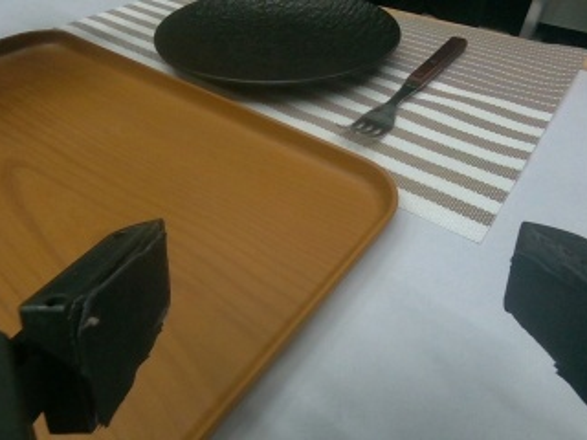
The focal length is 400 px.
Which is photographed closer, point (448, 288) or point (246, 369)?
point (246, 369)

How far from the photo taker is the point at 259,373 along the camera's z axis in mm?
148

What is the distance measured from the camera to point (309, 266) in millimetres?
193

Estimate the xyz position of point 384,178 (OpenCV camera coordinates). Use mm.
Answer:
(50, -23, 220)

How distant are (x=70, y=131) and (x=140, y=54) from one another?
12.8 cm

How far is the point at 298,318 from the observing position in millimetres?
161

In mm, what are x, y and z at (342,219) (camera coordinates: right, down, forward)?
(26, 0, 214)

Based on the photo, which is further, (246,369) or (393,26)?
(393,26)

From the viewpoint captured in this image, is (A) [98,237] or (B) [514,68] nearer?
(A) [98,237]

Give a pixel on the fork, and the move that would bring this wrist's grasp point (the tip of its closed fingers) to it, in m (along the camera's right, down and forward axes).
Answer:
(408, 87), offset (0.079, -0.109, 0.194)

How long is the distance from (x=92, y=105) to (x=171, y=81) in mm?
61

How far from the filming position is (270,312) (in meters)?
0.176

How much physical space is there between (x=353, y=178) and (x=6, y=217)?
0.638ft

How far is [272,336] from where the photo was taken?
0.168 metres

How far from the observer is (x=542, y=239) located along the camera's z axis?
0.079 m

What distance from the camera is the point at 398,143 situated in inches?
10.35

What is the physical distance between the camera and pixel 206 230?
0.690ft
